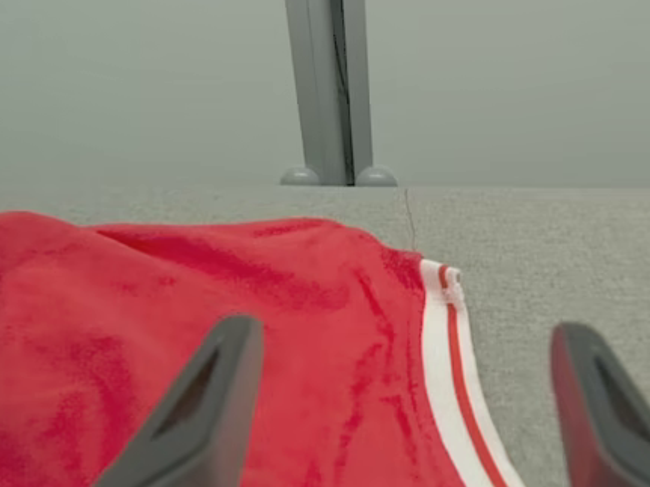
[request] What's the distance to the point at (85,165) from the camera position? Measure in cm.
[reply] 73.2
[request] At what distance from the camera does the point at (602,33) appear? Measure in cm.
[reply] 57.7
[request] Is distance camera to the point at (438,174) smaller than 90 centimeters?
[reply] yes
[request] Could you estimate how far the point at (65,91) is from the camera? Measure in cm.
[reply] 69.8
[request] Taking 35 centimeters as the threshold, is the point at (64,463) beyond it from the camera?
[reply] no
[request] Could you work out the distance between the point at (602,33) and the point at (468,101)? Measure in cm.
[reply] 12.0
